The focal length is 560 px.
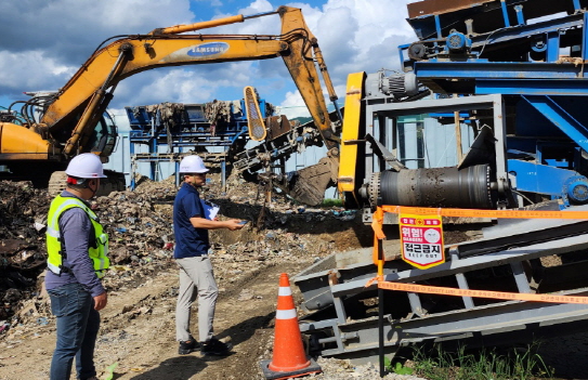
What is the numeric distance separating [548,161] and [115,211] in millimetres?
7592

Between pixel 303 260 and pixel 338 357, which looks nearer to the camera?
pixel 338 357

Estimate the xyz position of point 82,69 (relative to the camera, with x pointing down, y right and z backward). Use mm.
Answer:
(-2220, -3902, -10216)

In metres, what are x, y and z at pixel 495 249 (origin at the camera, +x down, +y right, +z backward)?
(0.40, 1.35, -3.77)

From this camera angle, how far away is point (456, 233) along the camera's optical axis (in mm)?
4141

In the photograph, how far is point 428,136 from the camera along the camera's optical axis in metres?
16.4

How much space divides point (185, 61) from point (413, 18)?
446cm

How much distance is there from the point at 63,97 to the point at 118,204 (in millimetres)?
2310

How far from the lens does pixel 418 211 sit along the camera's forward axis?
3.76 meters

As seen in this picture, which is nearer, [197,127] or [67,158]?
[67,158]

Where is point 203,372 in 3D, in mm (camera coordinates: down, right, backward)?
(1403, -697, -4221)

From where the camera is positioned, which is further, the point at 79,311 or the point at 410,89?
the point at 410,89

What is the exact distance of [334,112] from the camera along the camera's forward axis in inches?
477

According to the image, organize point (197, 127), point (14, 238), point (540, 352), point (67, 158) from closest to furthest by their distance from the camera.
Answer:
point (540, 352)
point (14, 238)
point (67, 158)
point (197, 127)

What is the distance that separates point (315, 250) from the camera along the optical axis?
391 inches

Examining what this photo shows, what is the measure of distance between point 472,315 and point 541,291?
4.91 ft

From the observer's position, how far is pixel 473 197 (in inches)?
170

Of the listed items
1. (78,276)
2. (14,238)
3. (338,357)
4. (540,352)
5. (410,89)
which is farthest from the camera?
(14,238)

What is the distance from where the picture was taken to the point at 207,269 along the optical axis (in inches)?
179

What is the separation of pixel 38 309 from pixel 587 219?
5668 millimetres

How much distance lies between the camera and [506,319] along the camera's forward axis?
3706 millimetres

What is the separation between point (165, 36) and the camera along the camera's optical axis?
32.2 feet

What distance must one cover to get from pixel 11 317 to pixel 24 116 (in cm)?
583
